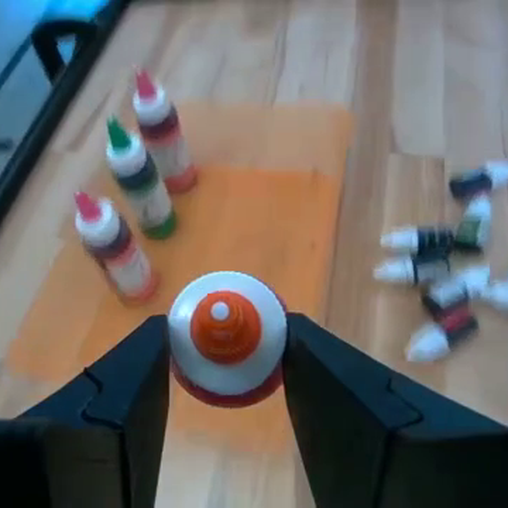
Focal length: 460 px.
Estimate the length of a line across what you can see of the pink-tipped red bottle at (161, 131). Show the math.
Physical size ≈ 11.4 cm
Endpoints: (141, 71), (182, 193)
Size in the image = sqrt((182 - 141)^2 + (193 - 71)^2) = 129 px
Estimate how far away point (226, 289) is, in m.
0.102
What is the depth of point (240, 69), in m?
0.509
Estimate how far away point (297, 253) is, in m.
0.363
